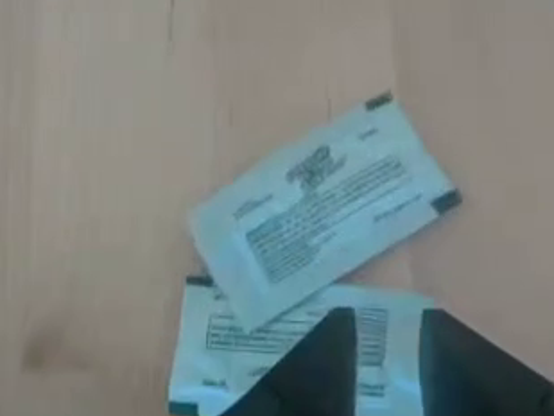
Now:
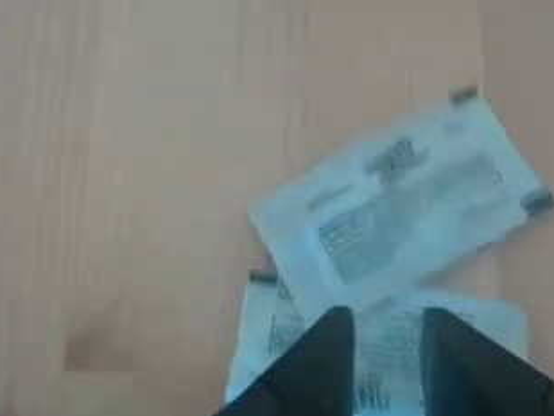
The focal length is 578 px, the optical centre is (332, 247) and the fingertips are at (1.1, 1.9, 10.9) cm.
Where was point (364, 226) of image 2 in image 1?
[288, 230]
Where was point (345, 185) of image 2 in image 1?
[268, 192]
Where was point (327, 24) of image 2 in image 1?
[249, 36]
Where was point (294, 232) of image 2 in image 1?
[224, 237]
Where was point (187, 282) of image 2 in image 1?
[129, 288]
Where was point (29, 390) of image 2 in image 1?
out of view
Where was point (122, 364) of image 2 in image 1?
[76, 365]
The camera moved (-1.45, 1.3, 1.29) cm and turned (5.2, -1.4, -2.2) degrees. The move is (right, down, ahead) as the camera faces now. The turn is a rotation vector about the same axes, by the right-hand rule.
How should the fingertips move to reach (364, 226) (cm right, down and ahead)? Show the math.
Match in image 1: (288, 230)
Lens distortion: small
Without the rotation = (288, 230) rotated by (-5.2, 1.4, 2.2) degrees = (302, 281)
Disparity in x = 302 - 364 = -62 px
Pixels from centre = 302 - 332 = -30 px
Depth = (focal length · move right - pixels from centre · move ahead) / disparity = (578 · (-1.45) - (-30) · 1.29) / (-62) = (-838.1 - (-38.7)) / (-62) = -799.4 / (-62) = 12.9 cm
Right of the camera = (x - centre x) · depth / focal length = (364 - 332) · 12.9 / 578 = 0.7 cm
Down from the camera = (y - centre y) · depth / focal length = (226 - 247) · 12.9 / 578 = -0.5 cm
From the fingertips = (right, down, depth) - fingertips = (0.7, -0.5, 12.9) - (1.1, 1.9, 10.9) = (-0.4, -2.4, 2.0) cm
Would the fingertips close on that exact spot? no
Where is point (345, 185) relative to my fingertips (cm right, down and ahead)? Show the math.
Match in image 1: (268, 192)
Lens distortion: small
Without the rotation = (268, 192) rotated by (-5.2, 1.4, 2.2) degrees = (284, 243)
Disparity in x = 284 - 345 = -61 px
Pixels from centre = 284 - 332 = -48 px
Depth = (focal length · move right - pixels from centre · move ahead) / disparity = (578 · (-1.45) - (-48) · 1.29) / (-61) = (-838.1 - (-61.92)) / (-61) = -776.18 / (-61) = 12.7 cm
Right of the camera = (x - centre x) · depth / focal length = (345 - 332) · 12.7 / 578 = 0.3 cm
Down from the camera = (y - centre y) · depth / focal length = (185 - 247) · 12.7 / 578 = -1.4 cm
From the fingertips = (right, down, depth) - fingertips = (0.3, -1.4, 12.7) - (1.1, 1.9, 10.9) = (-0.8, -3.3, 1.8) cm
Would the fingertips close on that exact spot? no
